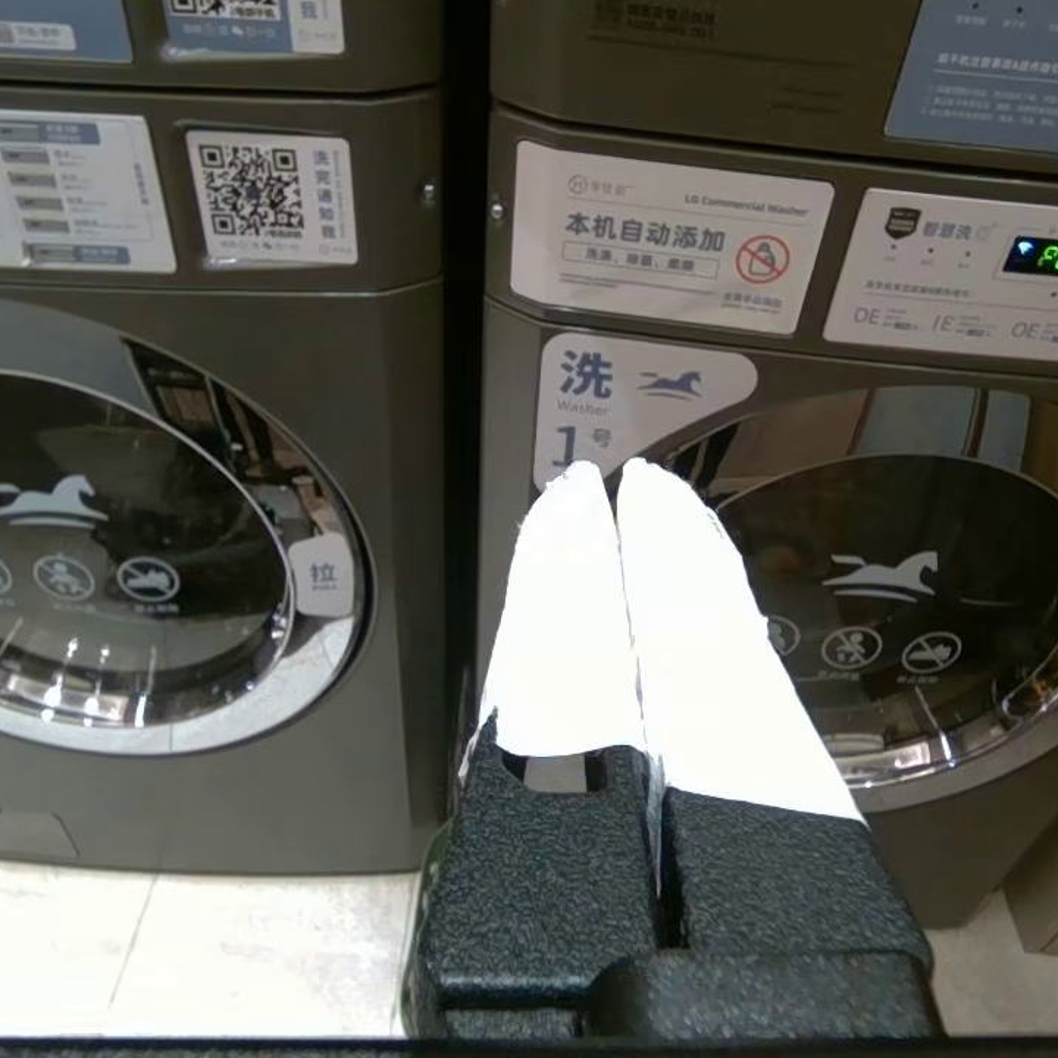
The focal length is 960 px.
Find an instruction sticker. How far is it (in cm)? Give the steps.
Position in the image: (651, 240)
Endpoints: (514, 220), (814, 260)
Apparent span = √((814 − 514)² + (260 − 220)²) = 303 px
True span ≈ 19.4 cm
Depth = focal length × true span / apparent span = 960 × 19.4 / 303 = 61.5 cm
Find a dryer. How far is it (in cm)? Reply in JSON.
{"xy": [1017, 376], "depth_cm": 65.8}
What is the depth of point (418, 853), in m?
1.222
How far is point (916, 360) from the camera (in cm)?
65.3
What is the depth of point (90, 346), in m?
0.699
